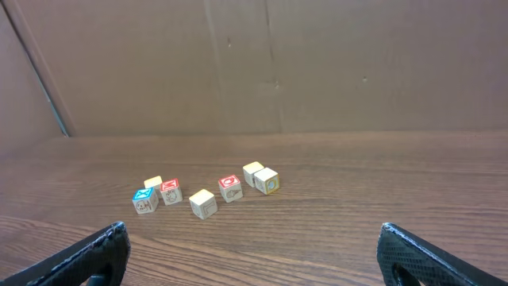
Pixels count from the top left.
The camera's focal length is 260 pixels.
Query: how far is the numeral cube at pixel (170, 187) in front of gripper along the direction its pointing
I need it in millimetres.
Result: 296 mm
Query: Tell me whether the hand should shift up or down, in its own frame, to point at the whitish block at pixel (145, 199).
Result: down
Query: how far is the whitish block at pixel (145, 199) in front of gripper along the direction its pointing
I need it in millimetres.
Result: 273 mm
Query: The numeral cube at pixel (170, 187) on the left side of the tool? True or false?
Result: true
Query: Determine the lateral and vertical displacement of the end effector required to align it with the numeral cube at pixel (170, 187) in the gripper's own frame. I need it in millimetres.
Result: left by 142 mm, down by 182 mm
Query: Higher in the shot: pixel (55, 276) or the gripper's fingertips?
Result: the gripper's fingertips
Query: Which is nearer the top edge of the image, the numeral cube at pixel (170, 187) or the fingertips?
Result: the numeral cube at pixel (170, 187)
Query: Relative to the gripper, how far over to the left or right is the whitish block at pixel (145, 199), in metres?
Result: left by 0.177 m
